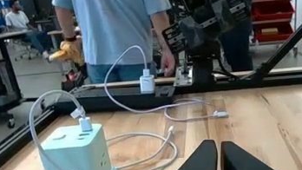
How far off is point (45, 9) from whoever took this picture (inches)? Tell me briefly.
Seen from the camera, point (45, 9) lies at a depth of 189.9 inches.
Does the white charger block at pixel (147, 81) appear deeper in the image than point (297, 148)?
Yes
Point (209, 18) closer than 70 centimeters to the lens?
Yes
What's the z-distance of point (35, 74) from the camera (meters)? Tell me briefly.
The range from the camera to point (35, 74) is 4.646 meters.
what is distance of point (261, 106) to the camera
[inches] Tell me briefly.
Relative to the camera, point (261, 106) sits at a depth of 22.8 inches.
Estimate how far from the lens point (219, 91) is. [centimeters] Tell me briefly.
The camera sees point (219, 91) at a depth of 71.7 centimeters.
